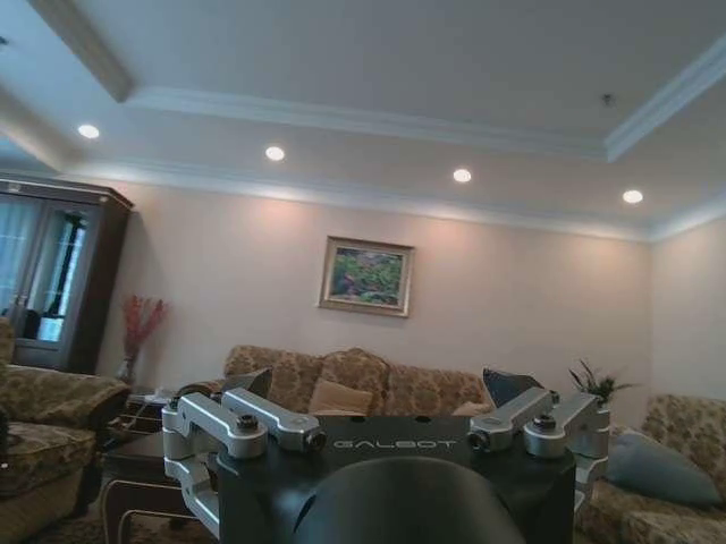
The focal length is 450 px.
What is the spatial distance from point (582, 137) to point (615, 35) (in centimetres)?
100.7

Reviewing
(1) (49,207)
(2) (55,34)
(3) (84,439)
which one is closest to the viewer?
(3) (84,439)

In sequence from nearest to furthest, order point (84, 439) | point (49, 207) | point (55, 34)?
1. point (84, 439)
2. point (55, 34)
3. point (49, 207)

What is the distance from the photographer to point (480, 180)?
3729 millimetres

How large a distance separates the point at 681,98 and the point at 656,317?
219.2 centimetres

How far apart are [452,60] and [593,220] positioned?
2.435 m

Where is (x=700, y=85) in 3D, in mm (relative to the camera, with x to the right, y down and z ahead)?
(1801, -1001, 2303)

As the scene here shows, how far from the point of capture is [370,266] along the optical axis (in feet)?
13.051

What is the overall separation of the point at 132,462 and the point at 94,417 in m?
0.802

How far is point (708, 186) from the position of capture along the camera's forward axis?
333.2 centimetres

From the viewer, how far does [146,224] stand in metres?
4.006

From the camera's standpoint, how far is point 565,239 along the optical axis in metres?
4.096

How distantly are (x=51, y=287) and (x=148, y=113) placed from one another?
1596 mm

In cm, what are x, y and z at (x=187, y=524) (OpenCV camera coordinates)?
(-87.2, 128.2, 226.8)

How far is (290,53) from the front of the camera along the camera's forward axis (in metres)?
2.605

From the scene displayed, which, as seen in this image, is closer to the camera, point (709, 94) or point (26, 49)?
point (709, 94)

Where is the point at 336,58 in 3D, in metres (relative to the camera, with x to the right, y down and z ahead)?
(-0.122, -1.279, 2.592)

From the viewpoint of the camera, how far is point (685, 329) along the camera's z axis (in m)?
3.557

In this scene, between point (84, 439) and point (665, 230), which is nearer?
point (84, 439)

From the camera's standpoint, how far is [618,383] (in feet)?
12.600

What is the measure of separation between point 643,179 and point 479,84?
1.650 metres

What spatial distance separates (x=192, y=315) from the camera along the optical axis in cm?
385.5

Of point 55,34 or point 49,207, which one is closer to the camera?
point 55,34
